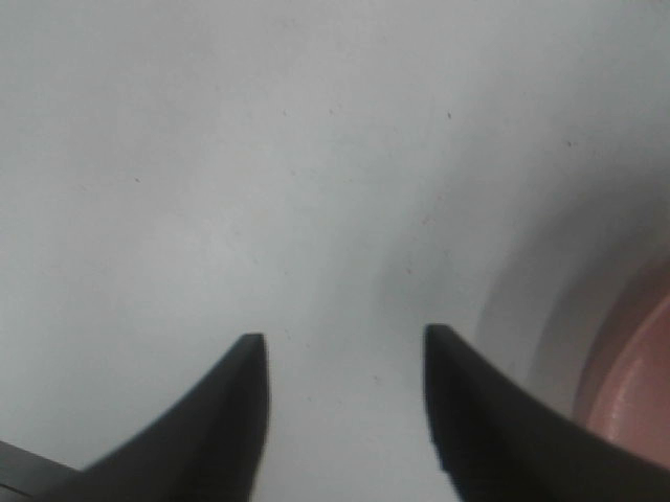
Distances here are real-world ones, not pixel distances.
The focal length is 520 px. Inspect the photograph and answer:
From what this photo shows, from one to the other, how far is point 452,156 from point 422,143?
0.50 inches

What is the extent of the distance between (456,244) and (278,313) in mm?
78

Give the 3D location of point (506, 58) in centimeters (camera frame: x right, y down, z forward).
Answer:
(6.5, -6.6, 20.1)

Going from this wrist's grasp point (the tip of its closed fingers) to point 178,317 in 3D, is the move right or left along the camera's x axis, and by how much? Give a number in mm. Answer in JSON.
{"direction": "left", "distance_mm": 66}

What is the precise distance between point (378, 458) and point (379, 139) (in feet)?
0.432

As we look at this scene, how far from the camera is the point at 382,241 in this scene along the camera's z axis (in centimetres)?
21.0

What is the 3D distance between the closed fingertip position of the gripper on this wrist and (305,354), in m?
0.100

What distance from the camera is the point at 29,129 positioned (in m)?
0.219

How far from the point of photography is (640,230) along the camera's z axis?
202 millimetres

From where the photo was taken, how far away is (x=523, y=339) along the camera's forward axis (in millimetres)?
209

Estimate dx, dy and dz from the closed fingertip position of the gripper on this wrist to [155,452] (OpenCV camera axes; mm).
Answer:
(-23, -3, -53)

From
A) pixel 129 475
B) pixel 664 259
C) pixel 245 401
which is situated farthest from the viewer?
pixel 664 259

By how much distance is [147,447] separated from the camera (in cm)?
6.8

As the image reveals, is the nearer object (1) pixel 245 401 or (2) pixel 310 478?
(1) pixel 245 401

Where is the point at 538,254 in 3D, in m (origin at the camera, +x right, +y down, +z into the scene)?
(0.080, 0.009, 0.206)

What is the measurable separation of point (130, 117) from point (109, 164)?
0.021m

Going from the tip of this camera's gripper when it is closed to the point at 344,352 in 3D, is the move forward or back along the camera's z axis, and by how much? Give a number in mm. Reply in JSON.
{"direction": "forward", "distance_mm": 95}

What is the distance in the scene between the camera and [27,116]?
21.9 cm

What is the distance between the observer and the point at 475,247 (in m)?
0.207

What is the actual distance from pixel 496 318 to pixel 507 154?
6.5cm

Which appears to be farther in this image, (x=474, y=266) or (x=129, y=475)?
(x=474, y=266)

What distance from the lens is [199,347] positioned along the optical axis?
0.724 ft

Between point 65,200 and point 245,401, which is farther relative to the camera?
point 65,200

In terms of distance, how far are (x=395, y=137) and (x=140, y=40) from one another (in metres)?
0.109

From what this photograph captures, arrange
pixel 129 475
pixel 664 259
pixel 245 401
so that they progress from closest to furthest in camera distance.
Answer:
pixel 129 475, pixel 245 401, pixel 664 259

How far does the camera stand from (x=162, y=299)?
22.0cm

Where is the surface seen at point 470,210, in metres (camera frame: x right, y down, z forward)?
(0.053, -0.008, 0.206)
